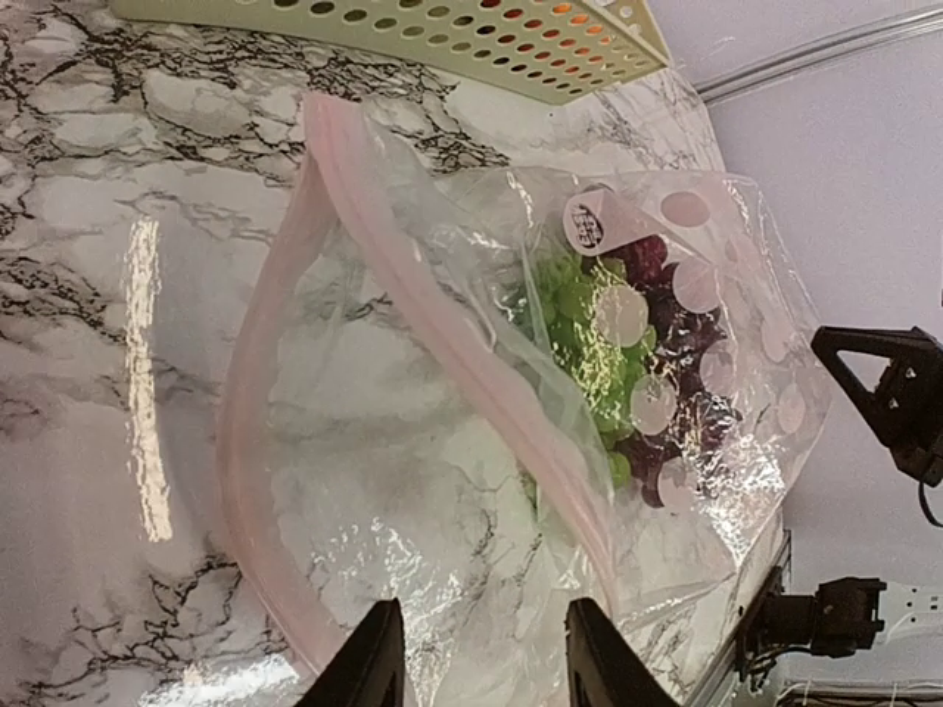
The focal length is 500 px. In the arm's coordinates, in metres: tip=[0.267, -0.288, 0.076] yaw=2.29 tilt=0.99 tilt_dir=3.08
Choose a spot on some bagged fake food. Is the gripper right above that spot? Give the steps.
Bagged fake food: at (492, 455)
Where the gripper would land: (320, 570)
Offset right in the image ≈ 0.078 m
Offset up in the image ≈ 0.038 m
Image right, in the arm's axes = (cos(yaw), sin(yaw)) = (cos(2.29), sin(2.29)) = (-0.659, 0.752)
Image up, in the arm's axes = (-sin(yaw), cos(yaw)) = (-0.752, -0.659)
Move = offset right × image right + offset up × image up = 0.078 × (-0.659, 0.752) + 0.038 × (-0.752, -0.659) = (-0.080, 0.034) m
Goal = tip + move = (0.267, -0.288) + (-0.080, 0.034) = (0.187, -0.254) m
Length of the move = √((-0.080)² + 0.034²) = 0.087 m
Lined up (within 0.02 m)? 0.087 ≥ 0.02, so no
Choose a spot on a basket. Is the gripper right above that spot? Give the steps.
Basket: at (545, 50)
Where the gripper would land: (320, 570)
Offset right in the image ≈ 0.077 m
Offset up in the image ≈ 0.230 m
Image right, in the arm's axes = (cos(yaw), sin(yaw)) = (cos(2.29), sin(2.29)) = (-0.659, 0.752)
Image up, in the arm's axes = (-sin(yaw), cos(yaw)) = (-0.752, -0.659)
Move = offset right × image right + offset up × image up = 0.077 × (-0.659, 0.752) + 0.230 × (-0.752, -0.659) = (-0.224, -0.094) m
Goal = tip + move = (0.267, -0.288) + (-0.224, -0.094) = (0.043, -0.382) m
Length of the move = √((-0.224)² + (-0.094)²) = 0.243 m
Lined up (within 0.02 m)? 0.243 ≥ 0.02, so no
